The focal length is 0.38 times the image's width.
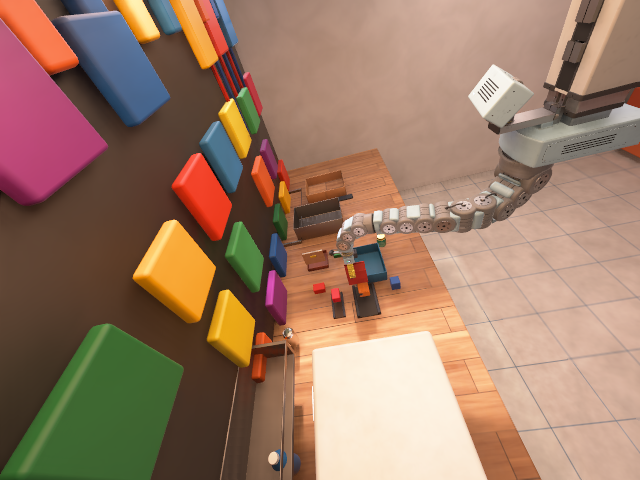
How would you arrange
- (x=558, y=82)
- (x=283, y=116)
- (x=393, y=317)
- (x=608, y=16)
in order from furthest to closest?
(x=283, y=116) > (x=393, y=317) > (x=558, y=82) > (x=608, y=16)

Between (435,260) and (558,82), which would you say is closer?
(558,82)

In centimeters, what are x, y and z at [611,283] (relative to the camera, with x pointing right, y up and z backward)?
(237.5, -35.4, -210.2)

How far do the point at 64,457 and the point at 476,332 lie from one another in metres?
2.41

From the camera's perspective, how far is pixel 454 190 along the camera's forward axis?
10.927 feet

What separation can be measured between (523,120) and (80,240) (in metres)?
1.20

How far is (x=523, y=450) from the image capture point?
904mm

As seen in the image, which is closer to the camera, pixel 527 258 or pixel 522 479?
pixel 522 479

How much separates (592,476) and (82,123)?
2695mm

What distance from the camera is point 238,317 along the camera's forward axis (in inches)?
39.41

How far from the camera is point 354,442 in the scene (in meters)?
0.78

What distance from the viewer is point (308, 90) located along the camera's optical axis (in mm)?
2652

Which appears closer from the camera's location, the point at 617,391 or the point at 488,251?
the point at 617,391

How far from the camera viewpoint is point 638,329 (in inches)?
72.70

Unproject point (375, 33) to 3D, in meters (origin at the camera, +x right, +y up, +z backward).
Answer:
(0.508, 1.889, -2.361)

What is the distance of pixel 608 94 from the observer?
69.8cm

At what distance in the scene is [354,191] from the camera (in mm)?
2217

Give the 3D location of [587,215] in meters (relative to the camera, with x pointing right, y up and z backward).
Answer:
(2.694, 0.247, -2.599)

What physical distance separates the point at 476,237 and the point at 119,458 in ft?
10.08

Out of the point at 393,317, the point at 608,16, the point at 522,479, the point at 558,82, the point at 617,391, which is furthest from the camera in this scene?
the point at 617,391

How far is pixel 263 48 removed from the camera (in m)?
2.39

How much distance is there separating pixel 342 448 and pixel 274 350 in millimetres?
476

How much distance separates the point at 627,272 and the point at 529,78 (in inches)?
81.18
